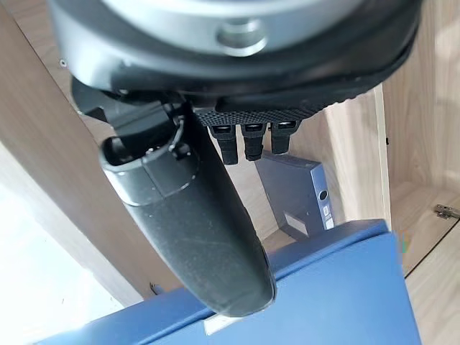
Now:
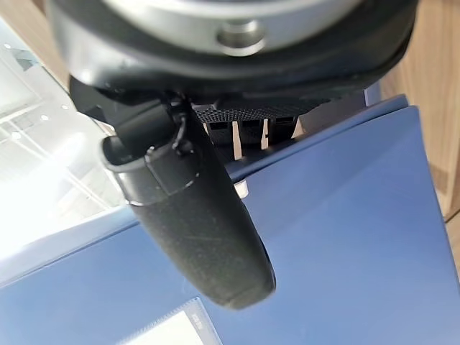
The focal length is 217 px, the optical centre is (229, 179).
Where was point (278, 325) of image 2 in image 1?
out of view
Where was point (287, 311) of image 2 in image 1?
out of view
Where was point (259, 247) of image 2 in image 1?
on the gripper
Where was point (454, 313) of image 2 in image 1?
out of view
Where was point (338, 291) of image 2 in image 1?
out of view
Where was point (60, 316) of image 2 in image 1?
out of view
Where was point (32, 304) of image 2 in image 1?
out of view
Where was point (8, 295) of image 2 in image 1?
out of view
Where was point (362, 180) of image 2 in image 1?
hidden
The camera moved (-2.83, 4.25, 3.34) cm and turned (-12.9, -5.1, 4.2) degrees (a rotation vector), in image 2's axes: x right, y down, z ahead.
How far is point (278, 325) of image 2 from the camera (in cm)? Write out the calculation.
Match in image 1: out of view, so can't triangulate
Estimated depth ≈ 13.2 cm
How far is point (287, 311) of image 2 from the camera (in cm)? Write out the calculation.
Match in image 1: out of view, so can't triangulate
Estimated depth ≈ 13.3 cm
